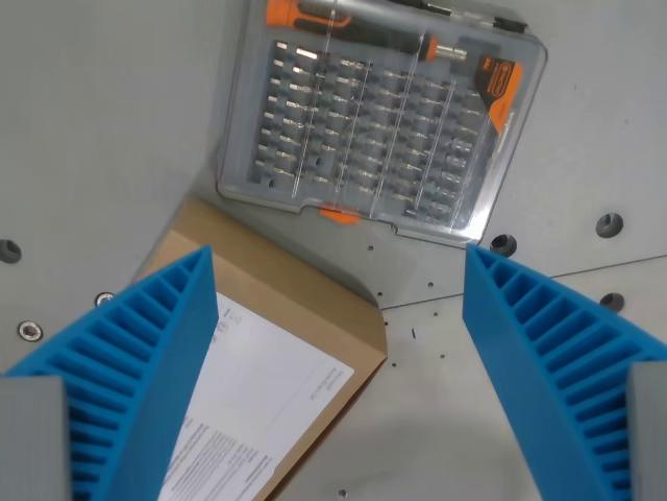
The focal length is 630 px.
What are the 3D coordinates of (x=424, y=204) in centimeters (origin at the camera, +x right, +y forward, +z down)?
(5.5, 39.5, -3.3)

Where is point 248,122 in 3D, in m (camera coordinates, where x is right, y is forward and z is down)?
(-0.053, 0.378, -0.081)

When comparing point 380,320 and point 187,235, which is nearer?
point 187,235

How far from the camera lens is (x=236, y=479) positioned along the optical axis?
42.9cm

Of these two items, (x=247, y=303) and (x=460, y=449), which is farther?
(x=460, y=449)

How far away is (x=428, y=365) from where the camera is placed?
0.47 meters

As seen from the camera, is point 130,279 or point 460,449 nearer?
point 130,279

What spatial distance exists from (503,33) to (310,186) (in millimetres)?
142

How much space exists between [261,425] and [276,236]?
124 mm

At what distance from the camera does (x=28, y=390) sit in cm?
9.0

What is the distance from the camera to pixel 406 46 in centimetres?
35.9

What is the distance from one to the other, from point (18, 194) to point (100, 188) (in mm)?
53

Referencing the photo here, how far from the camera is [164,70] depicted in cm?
37.9

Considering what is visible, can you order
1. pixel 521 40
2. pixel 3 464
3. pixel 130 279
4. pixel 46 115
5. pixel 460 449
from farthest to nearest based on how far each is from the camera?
pixel 460 449 > pixel 130 279 > pixel 46 115 > pixel 521 40 > pixel 3 464

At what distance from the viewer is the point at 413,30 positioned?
14.02 inches

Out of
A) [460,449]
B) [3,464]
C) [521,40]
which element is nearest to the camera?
[3,464]

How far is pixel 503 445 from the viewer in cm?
50.2

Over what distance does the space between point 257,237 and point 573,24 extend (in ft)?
0.76

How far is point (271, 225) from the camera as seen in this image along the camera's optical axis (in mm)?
419

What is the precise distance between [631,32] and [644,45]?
12 millimetres

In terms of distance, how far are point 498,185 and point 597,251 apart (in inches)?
3.87

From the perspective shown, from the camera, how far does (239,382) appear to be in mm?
395

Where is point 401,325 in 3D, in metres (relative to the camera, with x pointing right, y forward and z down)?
(0.047, 0.454, 0.049)
